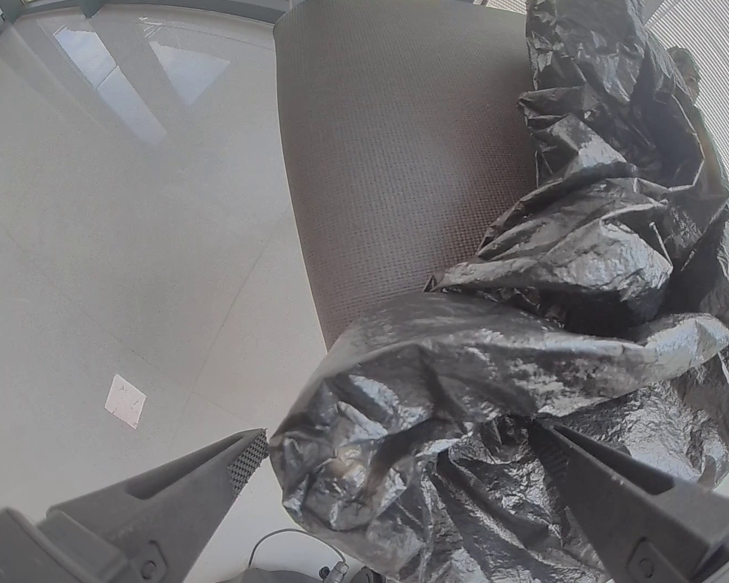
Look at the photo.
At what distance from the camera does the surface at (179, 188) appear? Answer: Depth: 0.533 meters.
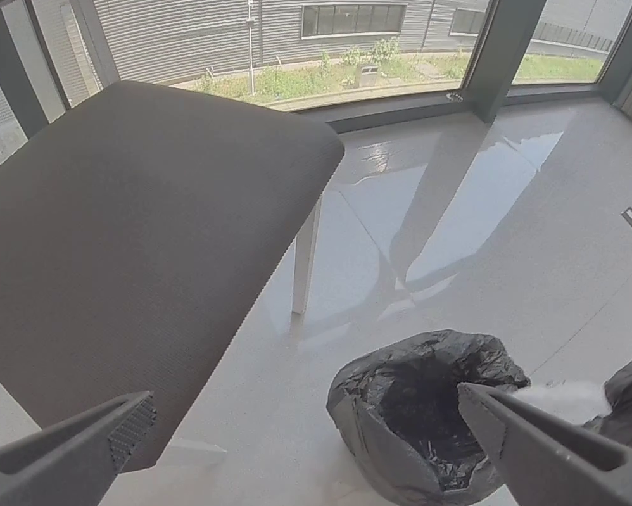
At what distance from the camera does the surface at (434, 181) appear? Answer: Depth: 0.969 meters.
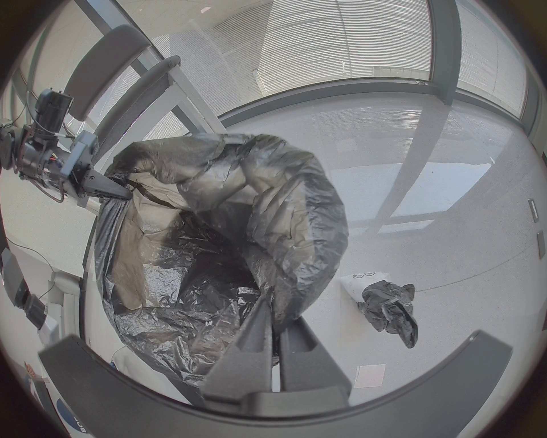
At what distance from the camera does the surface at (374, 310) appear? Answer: Depth: 0.170 meters.
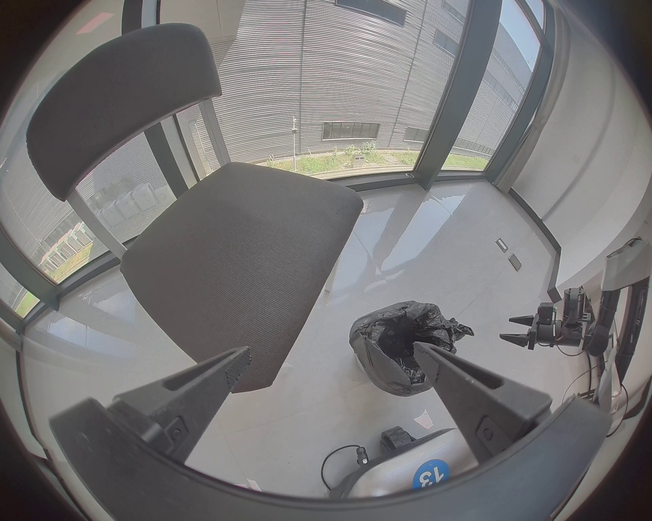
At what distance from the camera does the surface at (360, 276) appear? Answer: Depth: 0.733 meters.
